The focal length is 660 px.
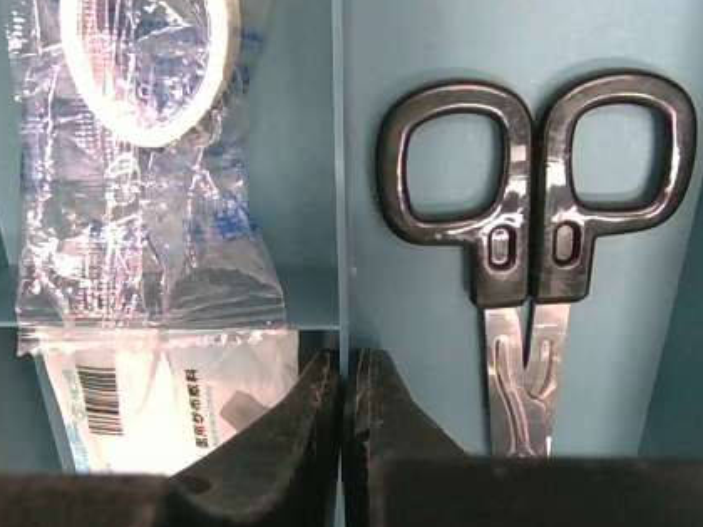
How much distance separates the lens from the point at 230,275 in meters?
0.14

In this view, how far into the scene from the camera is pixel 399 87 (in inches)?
5.22

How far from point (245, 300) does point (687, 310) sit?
3.94 inches

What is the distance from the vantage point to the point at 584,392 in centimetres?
16.3

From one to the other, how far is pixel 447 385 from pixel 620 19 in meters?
0.09

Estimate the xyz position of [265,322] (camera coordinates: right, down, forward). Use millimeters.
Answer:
(-18, 12, 137)

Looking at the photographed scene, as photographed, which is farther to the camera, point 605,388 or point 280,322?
point 605,388

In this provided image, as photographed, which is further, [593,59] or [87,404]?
[87,404]

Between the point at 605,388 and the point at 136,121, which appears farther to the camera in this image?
the point at 605,388

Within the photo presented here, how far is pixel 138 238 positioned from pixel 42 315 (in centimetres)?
2.5

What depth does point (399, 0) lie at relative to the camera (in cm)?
12.6

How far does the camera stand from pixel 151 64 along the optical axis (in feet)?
0.40

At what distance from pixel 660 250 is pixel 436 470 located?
130mm

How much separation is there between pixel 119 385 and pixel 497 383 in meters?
0.09

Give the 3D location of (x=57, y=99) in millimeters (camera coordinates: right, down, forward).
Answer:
(-55, -31, 127)

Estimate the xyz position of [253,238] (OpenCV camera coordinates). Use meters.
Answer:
(-0.021, -0.005, 0.144)

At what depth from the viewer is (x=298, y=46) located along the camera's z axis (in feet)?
0.44

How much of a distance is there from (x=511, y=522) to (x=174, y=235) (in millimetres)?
116

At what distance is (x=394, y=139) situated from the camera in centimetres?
13.3

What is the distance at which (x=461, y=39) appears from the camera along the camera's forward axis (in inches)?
5.08

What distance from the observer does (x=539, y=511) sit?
32 millimetres
